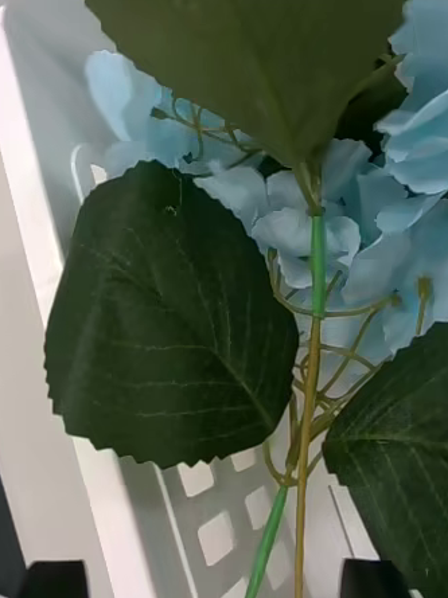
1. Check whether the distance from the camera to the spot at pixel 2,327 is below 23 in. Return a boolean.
True
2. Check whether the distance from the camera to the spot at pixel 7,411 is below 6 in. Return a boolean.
False
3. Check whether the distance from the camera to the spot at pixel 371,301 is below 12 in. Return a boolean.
True
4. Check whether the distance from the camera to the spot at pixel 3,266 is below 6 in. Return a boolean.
False
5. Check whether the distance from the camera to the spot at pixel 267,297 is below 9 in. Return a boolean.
True
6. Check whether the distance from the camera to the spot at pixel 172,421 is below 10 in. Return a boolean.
True
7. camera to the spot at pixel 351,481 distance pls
About 5.9 in from the camera.
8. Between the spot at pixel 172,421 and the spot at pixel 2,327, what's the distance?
~8.9 in
